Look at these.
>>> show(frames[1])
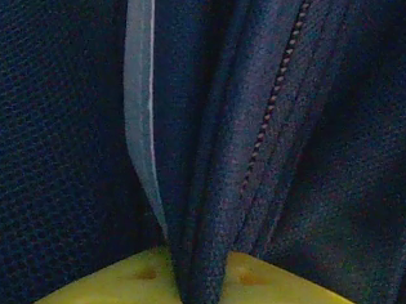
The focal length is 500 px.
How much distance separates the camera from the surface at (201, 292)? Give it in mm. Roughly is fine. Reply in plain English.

Around 78 millimeters.

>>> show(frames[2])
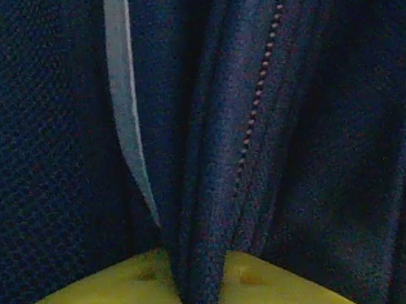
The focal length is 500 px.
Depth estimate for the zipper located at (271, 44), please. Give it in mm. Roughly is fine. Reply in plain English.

It's 83 millimeters away.

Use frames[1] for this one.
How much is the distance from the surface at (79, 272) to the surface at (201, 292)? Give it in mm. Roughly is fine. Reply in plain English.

They're about 42 millimeters apart.

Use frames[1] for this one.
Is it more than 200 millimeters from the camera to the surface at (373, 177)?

nope

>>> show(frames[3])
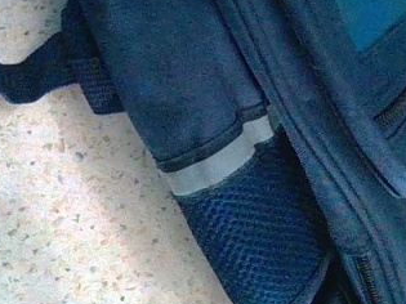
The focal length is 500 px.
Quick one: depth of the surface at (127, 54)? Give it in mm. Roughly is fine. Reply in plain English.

Roughly 177 millimeters from the viewpoint.

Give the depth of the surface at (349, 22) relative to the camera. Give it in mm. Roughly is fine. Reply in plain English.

Depth: 199 millimeters.

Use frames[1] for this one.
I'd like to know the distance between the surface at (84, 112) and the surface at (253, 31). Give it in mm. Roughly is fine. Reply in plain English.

Roughly 59 millimeters in a straight line.

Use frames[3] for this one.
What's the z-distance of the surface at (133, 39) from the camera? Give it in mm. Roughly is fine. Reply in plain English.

Roughly 176 millimeters.

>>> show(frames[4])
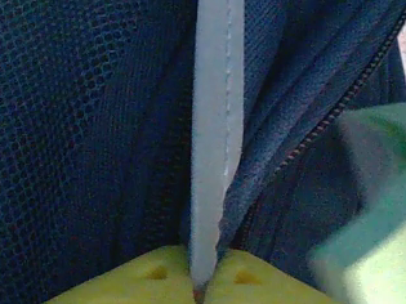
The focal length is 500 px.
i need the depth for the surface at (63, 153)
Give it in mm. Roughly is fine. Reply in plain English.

Close to 108 millimeters.

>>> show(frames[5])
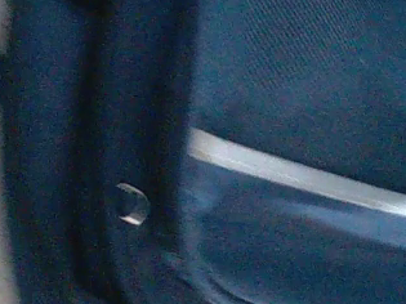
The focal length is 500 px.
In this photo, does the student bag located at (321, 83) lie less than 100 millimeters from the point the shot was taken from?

nope

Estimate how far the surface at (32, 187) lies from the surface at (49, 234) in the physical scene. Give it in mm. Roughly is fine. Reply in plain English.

About 19 millimeters apart.

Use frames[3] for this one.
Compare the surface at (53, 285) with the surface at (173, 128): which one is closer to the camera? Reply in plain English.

The surface at (173, 128) is nearer.

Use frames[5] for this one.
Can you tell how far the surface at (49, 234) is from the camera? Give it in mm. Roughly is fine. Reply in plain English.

Its depth is about 196 millimeters.

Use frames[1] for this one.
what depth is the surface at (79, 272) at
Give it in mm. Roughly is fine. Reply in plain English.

It's about 110 millimeters away.

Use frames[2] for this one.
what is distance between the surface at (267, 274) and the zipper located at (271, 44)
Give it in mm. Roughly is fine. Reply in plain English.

Roughly 37 millimeters in a straight line.

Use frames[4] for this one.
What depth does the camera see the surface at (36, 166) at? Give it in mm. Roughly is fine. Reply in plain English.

Roughly 107 millimeters from the viewpoint.

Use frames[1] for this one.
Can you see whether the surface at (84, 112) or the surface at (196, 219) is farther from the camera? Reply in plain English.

The surface at (84, 112).

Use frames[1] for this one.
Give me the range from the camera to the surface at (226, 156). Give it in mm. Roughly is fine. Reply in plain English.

Looks like 76 millimeters.

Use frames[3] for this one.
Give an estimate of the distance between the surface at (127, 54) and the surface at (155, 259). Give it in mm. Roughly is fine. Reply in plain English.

I get 106 millimeters.

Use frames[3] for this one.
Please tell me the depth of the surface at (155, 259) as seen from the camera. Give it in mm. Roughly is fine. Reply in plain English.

About 241 millimeters.

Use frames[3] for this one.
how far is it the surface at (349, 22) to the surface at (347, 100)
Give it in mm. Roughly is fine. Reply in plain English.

Estimated: 34 millimeters.

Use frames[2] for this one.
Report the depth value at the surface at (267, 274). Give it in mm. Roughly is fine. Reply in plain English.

Estimated at 81 millimeters.

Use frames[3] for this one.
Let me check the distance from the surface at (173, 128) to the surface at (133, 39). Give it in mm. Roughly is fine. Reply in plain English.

Straight line: 36 millimeters.

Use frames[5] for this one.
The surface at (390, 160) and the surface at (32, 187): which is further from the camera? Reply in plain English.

Probably the surface at (390, 160).

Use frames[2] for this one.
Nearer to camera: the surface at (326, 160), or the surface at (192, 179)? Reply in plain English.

The surface at (192, 179) is closer to the camera.

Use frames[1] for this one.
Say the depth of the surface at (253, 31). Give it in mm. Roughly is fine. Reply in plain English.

Depth: 74 millimeters.

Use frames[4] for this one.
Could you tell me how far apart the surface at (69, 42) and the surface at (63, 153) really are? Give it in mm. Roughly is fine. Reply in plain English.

Approximately 26 millimeters.

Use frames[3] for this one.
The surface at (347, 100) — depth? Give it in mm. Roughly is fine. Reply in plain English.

I'd estimate 193 millimeters.

